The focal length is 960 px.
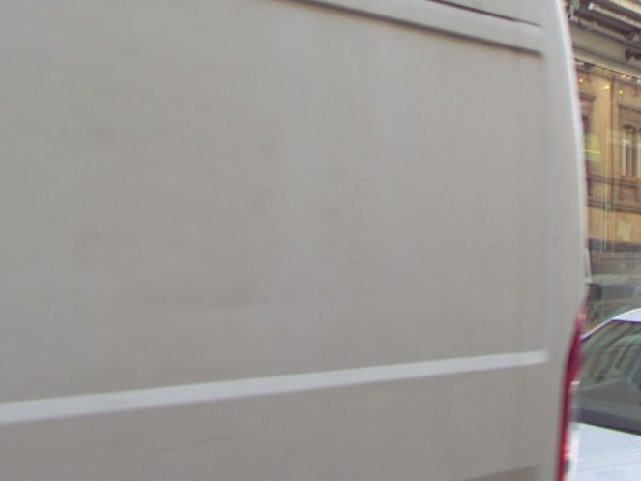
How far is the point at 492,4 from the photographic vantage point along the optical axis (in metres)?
1.84

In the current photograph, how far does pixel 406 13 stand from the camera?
1682 mm

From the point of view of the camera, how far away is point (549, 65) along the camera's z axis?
2190 mm

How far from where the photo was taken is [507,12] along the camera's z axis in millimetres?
1982

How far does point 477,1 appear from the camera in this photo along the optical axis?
1.79 meters

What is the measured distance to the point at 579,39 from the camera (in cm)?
242

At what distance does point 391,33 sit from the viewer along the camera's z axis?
79.1 inches
